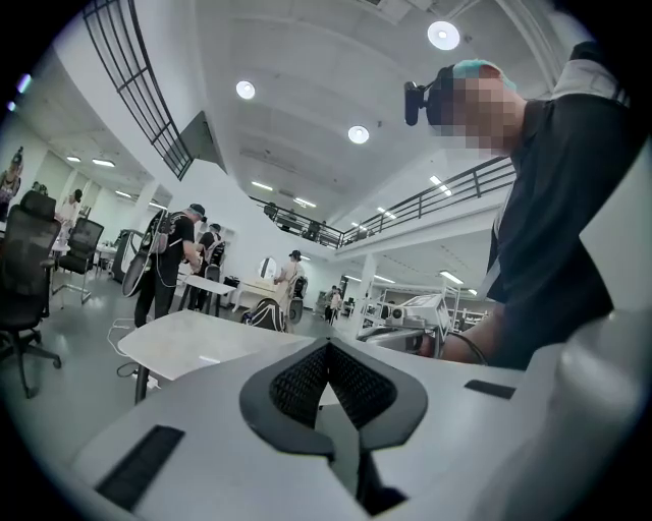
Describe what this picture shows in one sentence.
A fisheye view past a dark gripper shows a person in a dark shirt and a head-mounted device on the right, with other people standing at white tables in a large, bright hall with office chairs and an upper railing.

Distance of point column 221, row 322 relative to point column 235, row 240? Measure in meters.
The segment joining point column 235, row 240 and point column 221, row 322 has a length of 3.36 m.

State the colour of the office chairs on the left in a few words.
Black

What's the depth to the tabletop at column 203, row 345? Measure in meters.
The distance between the camera and the tabletop at column 203, row 345 comes out to 0.51 m.

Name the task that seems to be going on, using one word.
Teleoperation

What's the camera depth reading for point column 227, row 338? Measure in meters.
In camera coordinates, point column 227, row 338 has a depth of 0.67 m.

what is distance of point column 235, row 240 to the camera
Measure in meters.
The z-distance from the camera to point column 235, row 240 is 3.61 m.

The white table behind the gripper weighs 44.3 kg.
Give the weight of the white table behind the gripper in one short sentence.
The white table weighs 44.3 kg.

